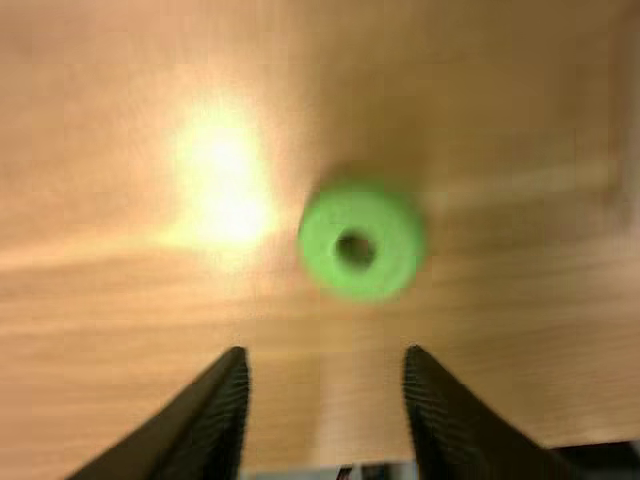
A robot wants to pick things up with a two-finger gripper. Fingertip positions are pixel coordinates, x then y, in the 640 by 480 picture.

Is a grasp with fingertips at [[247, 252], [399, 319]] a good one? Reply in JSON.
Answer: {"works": false, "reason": "slips"}

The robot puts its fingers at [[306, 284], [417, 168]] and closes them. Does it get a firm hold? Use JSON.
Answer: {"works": true}

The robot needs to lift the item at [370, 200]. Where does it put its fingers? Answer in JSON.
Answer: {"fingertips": [[278, 243], [438, 216]]}

